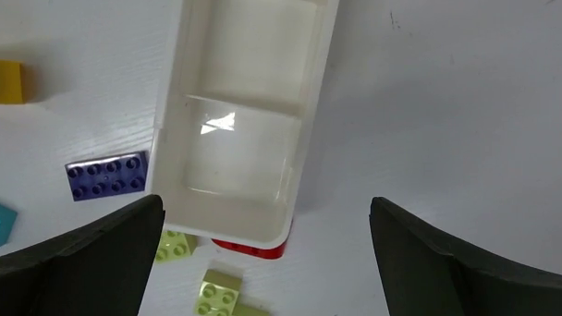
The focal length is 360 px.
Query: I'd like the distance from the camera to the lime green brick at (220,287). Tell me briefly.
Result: I'd estimate 29 cm.
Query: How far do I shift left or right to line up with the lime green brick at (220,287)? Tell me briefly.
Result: Best guess: 4 cm to the left.
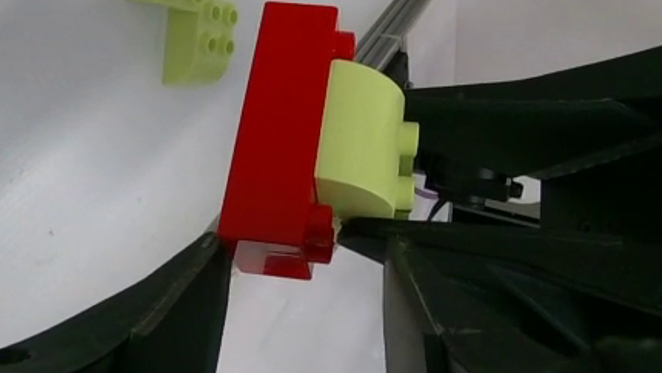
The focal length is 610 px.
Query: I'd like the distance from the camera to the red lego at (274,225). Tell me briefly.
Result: I'd estimate 13 cm.
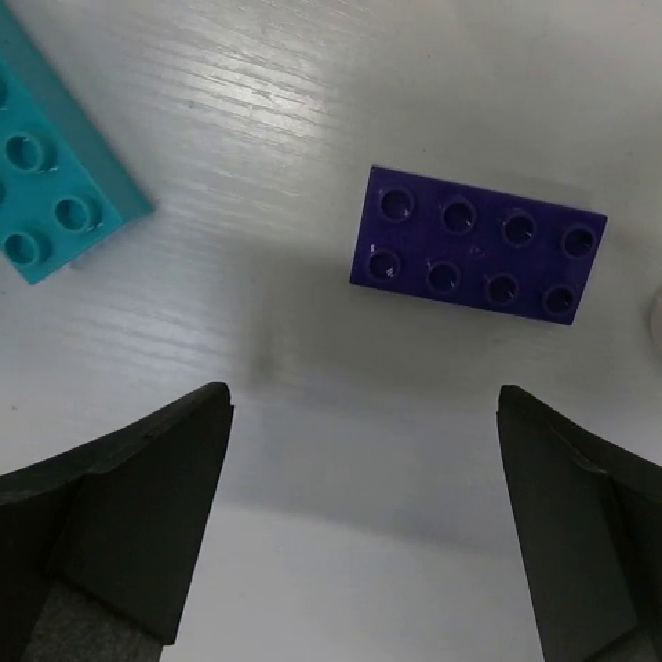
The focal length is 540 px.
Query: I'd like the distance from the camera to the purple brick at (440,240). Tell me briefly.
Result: I'd estimate 14 cm.
